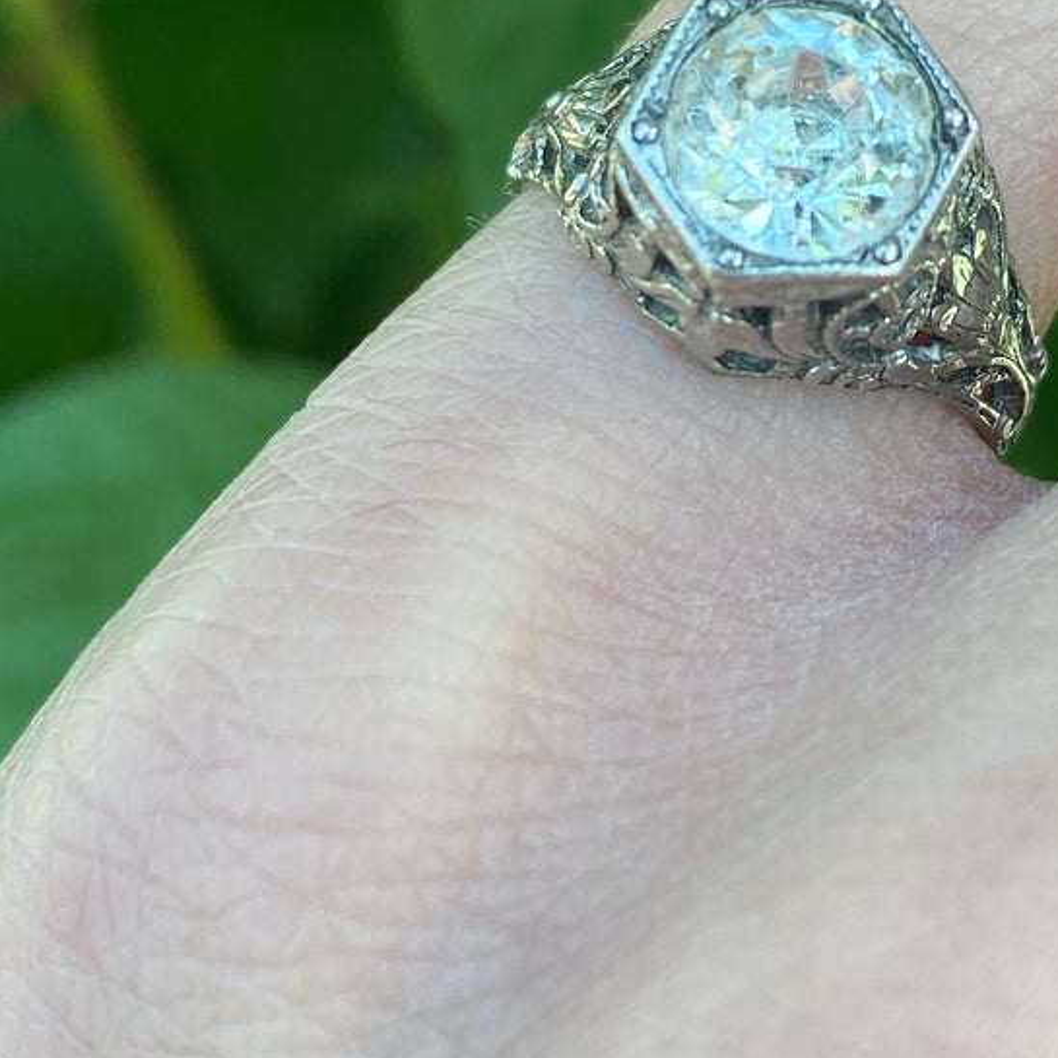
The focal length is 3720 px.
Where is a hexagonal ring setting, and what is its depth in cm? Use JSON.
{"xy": [796, 198], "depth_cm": 10.6}
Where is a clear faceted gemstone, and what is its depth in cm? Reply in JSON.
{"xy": [800, 134], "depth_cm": 10.8}
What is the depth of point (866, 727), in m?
0.102
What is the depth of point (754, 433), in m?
0.109
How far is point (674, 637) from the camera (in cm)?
10.5
